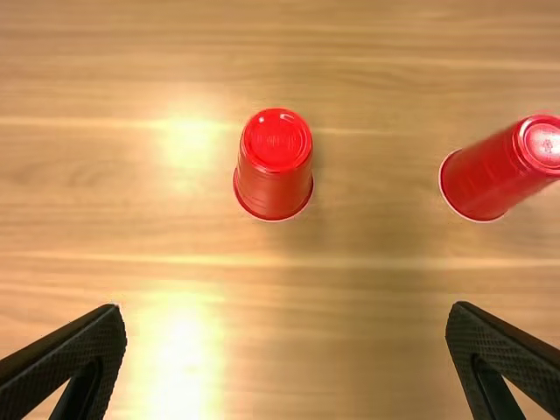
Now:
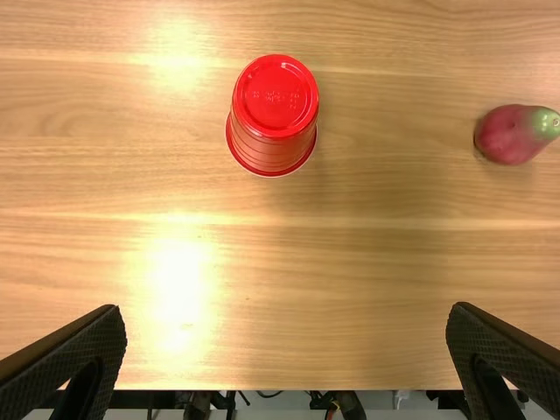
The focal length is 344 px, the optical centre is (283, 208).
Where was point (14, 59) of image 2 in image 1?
[57, 126]
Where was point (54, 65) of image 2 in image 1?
[89, 129]
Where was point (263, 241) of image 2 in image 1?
[266, 282]
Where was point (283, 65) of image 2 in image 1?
[282, 116]
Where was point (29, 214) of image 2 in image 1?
[48, 257]
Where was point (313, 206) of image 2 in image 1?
[313, 248]
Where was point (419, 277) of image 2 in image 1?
[419, 317]
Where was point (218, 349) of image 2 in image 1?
[221, 393]
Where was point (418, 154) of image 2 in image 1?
[407, 200]
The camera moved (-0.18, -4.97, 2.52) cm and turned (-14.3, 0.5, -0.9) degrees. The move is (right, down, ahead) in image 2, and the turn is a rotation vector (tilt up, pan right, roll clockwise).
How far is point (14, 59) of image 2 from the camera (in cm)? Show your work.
In image 1: (57, 126)
Lens distortion: small
With the camera's turn undone = (57, 126) rotated by (14.3, -0.5, 0.9) degrees = (32, 22)
Shift in y = 22 − 59 = -37 px
Pixels from centre = 22 − 208 = -186 px
Depth = (focal length × move down − pixels from centre × move ahead) / shift = (344 × (-4.97) − (-186) × 2.52) / (-37) = (-1709.68 − (-468.72)) / (-37) = -1240.96 / (-37) = 33.5 cm
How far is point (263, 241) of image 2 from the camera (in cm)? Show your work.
In image 1: (266, 282)
Lens distortion: small
With the camera's turn undone = (266, 282) rotated by (14.3, -0.5, 0.9) degrees = (263, 195)
Shift in y = 195 − 241 = -46 px
Pixels from centre = 195 − 208 = -13 px
Depth = (focal length × move down − pixels from centre × move ahead) / shift = (344 × (-4.97) − (-13) × 2.52) / (-46) = (-1709.68 − (-32.76)) / (-46) = -1676.92 / (-46) = 36.5 cm
